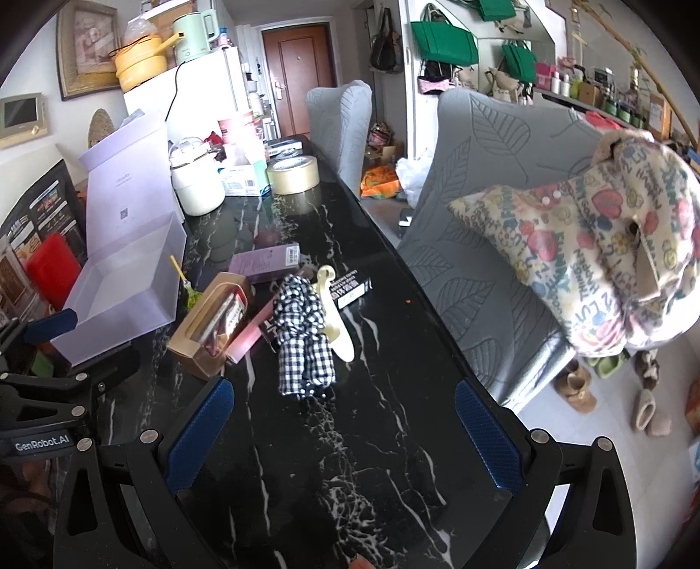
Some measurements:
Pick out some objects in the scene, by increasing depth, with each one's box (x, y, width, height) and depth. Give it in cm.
black white checkered cloth: [274, 275, 61, 122], 18.8 cm
brown cardboard box: [167, 272, 86, 107], 19.5 cm
cream plastic shoehorn: [313, 266, 42, 96], 22.3 cm
purple small box: [228, 243, 72, 41], 30.8 cm
gray chair: [398, 89, 203, 322], 30.9 cm
white lidded pot: [170, 137, 55, 79], 42.9 cm
tape roll: [267, 156, 52, 39], 46.5 cm
gray chair: [306, 80, 66, 114], 51.0 cm
brown cardboard box: [365, 141, 39, 26], 201.3 cm

